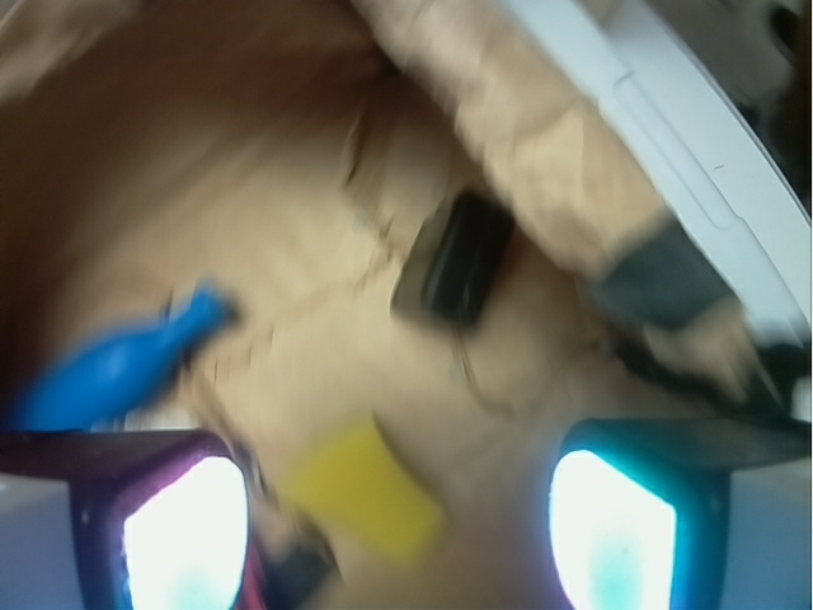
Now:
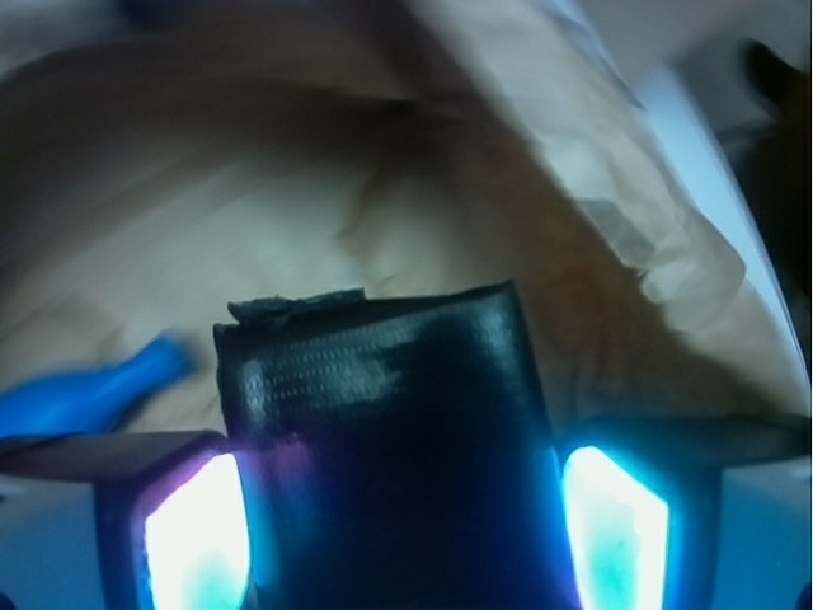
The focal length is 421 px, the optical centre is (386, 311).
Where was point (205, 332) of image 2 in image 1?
[246, 284]
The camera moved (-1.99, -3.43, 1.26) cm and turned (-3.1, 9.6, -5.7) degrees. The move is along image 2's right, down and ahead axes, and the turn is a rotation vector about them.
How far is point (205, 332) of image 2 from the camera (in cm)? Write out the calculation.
Same point in image 1: (246, 284)
Lens distortion: small
Corrected for the turn = (246, 284) rotated by (3.1, -9.6, 5.7) degrees = (166, 240)
Disparity in y = 240 - 332 = -92 px
Pixels from centre = 240 - 311 = -71 px
Depth = (focal length × move down - pixels from centre × move ahead) / disparity = (421 × (-3.43) - (-71) × 1.26) / (-92) = (-1444.03 - (-89.46)) / (-92) = -1354.57 / (-92) = 14.7 cm
